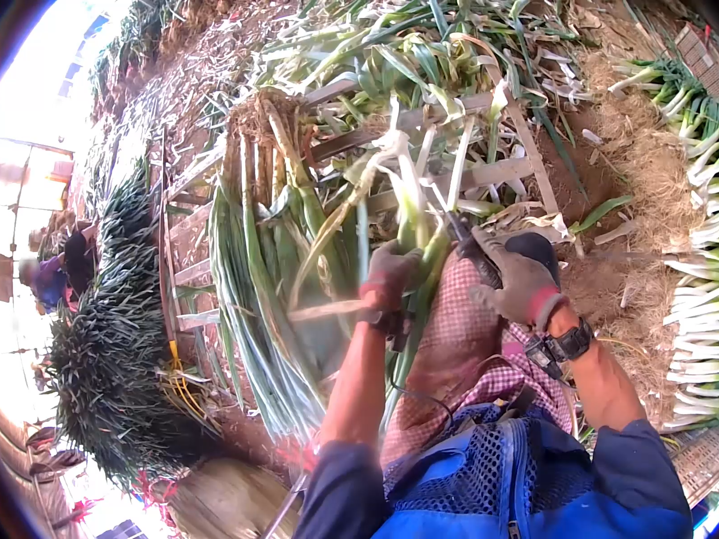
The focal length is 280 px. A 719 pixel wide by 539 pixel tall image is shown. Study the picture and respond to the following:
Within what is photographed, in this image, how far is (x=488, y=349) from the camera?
397mm

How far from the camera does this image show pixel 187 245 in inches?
44.72

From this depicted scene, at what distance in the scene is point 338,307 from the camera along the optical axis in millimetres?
526

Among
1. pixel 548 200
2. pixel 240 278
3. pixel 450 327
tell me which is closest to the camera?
pixel 450 327

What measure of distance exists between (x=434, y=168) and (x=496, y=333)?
54.2 centimetres

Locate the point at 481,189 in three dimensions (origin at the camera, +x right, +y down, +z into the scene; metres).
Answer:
(0.353, -0.235, 0.725)

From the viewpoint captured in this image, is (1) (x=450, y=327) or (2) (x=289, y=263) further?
(2) (x=289, y=263)

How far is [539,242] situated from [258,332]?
59.8 cm

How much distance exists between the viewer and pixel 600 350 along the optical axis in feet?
0.754

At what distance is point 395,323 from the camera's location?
413 mm

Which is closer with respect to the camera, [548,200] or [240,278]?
[548,200]

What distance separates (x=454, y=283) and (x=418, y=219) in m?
0.142

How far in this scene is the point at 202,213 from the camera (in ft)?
2.471

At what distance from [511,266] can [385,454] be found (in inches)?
13.98

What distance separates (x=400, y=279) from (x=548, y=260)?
248 mm

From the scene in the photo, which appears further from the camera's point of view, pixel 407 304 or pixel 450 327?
pixel 407 304

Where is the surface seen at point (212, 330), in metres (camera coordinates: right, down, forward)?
(-0.673, 0.271, 1.101)

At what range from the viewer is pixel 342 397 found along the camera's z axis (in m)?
0.323

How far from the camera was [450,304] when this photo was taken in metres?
0.410

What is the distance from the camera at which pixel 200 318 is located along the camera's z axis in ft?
2.351

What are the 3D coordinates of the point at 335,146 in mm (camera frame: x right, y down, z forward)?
(-60, -289, 599)

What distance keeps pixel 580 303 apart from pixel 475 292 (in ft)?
1.992

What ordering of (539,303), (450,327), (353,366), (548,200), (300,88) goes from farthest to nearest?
(300,88)
(548,200)
(450,327)
(353,366)
(539,303)
